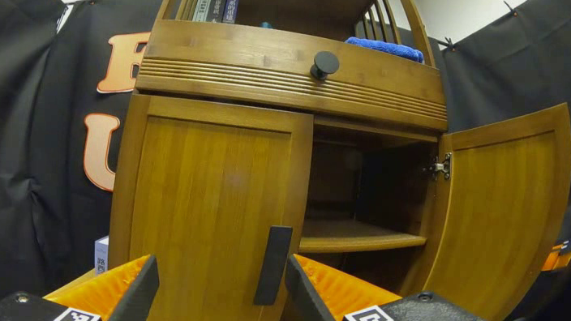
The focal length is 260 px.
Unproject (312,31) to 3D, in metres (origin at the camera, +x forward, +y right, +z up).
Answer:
(0.808, 0.119, 0.503)

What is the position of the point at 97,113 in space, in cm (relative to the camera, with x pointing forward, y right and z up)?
(75.5, -68.0, 18.6)

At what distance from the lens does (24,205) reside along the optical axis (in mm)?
563

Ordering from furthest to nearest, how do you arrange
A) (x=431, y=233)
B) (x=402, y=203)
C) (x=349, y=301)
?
(x=402, y=203)
(x=431, y=233)
(x=349, y=301)

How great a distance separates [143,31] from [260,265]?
1.045 m

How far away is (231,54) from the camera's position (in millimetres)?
358

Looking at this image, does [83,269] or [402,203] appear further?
[83,269]

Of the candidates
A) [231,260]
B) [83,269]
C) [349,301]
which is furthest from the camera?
[83,269]

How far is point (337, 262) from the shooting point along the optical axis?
0.732 meters

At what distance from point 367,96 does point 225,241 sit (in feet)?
1.079

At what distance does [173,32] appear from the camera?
34.5 centimetres

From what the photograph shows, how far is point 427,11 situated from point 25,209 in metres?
2.788

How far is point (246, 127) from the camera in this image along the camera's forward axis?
13.82 inches

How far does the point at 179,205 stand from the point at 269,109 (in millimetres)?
196

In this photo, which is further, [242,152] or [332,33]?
[332,33]

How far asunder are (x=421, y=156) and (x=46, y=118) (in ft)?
3.892

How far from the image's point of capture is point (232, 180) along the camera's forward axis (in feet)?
1.130

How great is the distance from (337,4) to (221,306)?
975mm

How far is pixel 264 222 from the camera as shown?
35.3 centimetres

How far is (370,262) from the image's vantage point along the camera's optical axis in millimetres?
606

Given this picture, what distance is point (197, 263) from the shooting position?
0.327 metres

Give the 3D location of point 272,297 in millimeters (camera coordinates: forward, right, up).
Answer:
(317, -5, -217)

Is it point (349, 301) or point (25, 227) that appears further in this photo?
point (25, 227)
